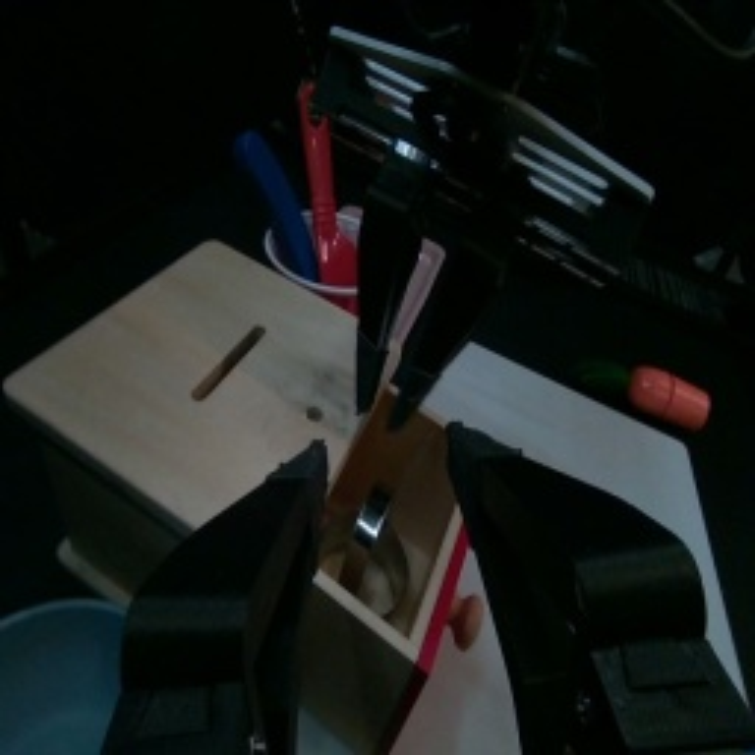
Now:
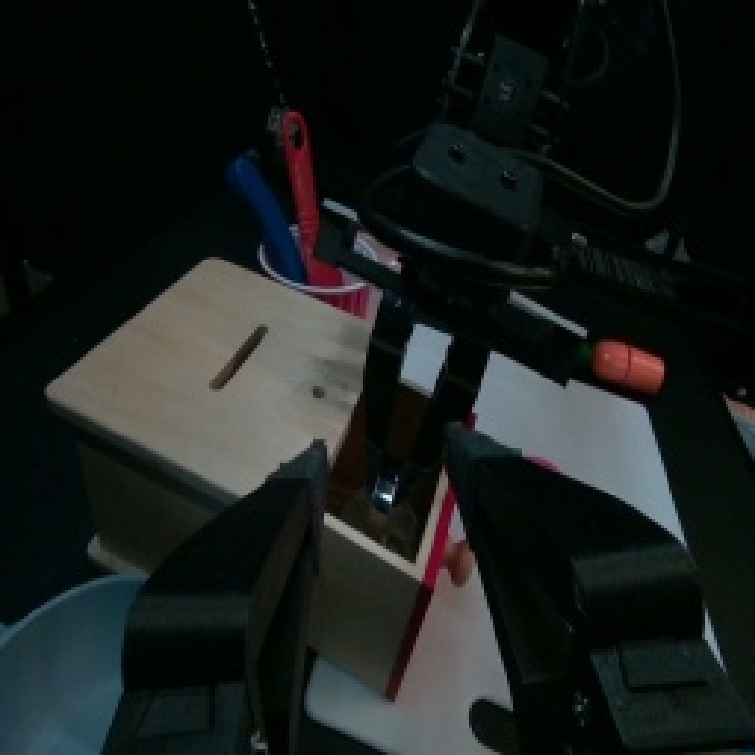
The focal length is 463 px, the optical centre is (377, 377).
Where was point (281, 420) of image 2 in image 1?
[268, 444]
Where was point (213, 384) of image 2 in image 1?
[195, 393]
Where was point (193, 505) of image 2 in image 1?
[160, 534]
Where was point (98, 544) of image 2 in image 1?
[69, 548]
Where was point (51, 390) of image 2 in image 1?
[10, 385]
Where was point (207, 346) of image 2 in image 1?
[194, 346]
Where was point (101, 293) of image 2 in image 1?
[105, 263]
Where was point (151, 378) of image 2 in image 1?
[125, 380]
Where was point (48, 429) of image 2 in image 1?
hidden
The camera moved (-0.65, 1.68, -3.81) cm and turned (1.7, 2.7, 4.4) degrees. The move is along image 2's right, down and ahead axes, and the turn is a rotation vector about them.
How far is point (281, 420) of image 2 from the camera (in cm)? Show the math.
Match in image 1: (268, 444)
Lens distortion: small, but non-square pixels can throw off triangulation
Depth by eye ≈ 24.9 cm
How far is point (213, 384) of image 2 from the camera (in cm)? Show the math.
Match in image 1: (195, 393)
Lens distortion: small
Without the rotation = (195, 393) rotated by (-1.7, -2.7, -4.4) degrees = (171, 422)
Disparity in x = 171 - 213 = -42 px
Pixels from centre = 171 - 377 = -206 px
Depth = (focal length × move right - pixels from centre × move ahead) / disparity = (463 × (-0.65) - (-206) × (-3.81)) / (-42) = (-300.95 - 784.86) / (-42) = -1085.81 / (-42) = 25.9 cm
